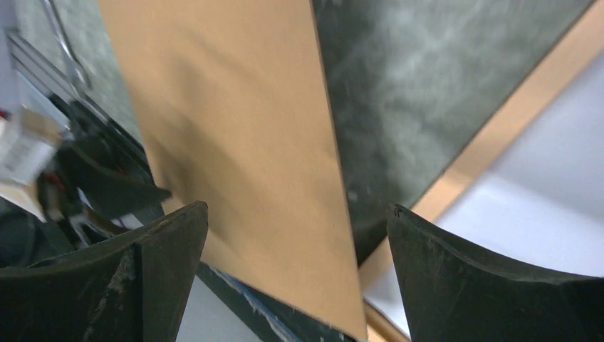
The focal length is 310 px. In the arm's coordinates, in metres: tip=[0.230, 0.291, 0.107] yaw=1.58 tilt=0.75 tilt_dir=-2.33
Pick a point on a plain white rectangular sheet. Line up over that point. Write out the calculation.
Plain white rectangular sheet: at (527, 213)
Going straight down, the gripper lands at: (375, 154)
Error right in the image ~ 0.097 m
Error up in the image ~ -0.019 m
Image right, in the arm's axes = (cos(yaw), sin(yaw)) = (cos(1.58), sin(1.58)) = (-0.009, 1.000)
Image up, in the arm's axes = (-sin(yaw), cos(yaw)) = (-1.000, -0.009)
Move = error right * image right + error up * image up = 0.097 * (-0.009, 1.000) + (-0.019) * (-1.000, -0.009) = (0.018, 0.097) m
Goal = tip + move = (0.230, 0.291) + (0.018, 0.097) = (0.248, 0.388) m
Distance to move = sqrt(0.018**2 + 0.097**2) = 0.099 m
Lined up before moving (within 0.02 m)? 0.099 >= 0.02, so no
